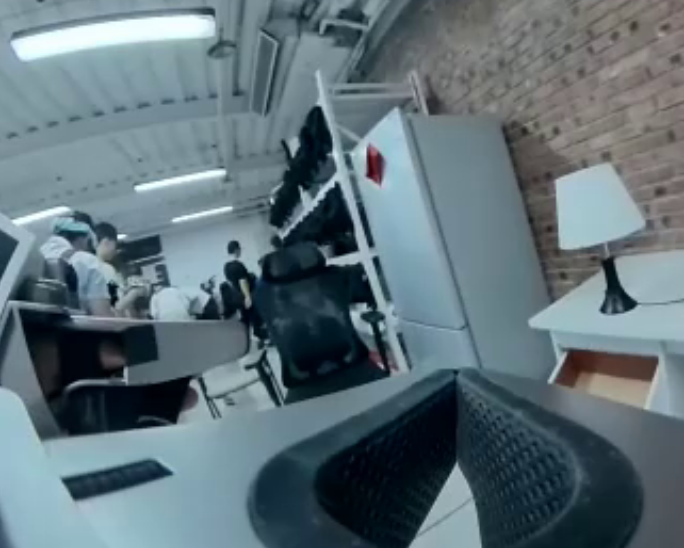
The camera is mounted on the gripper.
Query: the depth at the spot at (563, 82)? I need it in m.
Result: 0.903
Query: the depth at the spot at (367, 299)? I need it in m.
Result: 1.677
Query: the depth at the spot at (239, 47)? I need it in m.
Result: 2.397
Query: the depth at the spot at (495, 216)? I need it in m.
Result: 1.194
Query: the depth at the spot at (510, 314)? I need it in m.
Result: 1.210
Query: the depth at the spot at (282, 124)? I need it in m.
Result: 3.800
